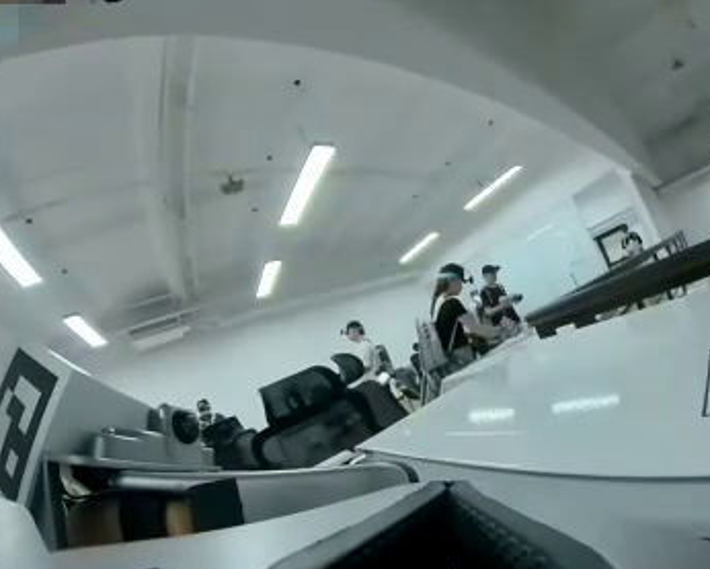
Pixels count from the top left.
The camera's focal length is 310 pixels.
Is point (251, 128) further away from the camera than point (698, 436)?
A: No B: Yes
B
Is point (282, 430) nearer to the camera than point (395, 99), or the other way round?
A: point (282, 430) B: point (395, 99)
A
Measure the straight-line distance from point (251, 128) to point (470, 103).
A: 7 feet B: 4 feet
A
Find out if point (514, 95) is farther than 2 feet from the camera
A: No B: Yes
B
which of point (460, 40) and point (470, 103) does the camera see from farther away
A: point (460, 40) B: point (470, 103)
B
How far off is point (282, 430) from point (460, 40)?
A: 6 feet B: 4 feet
A
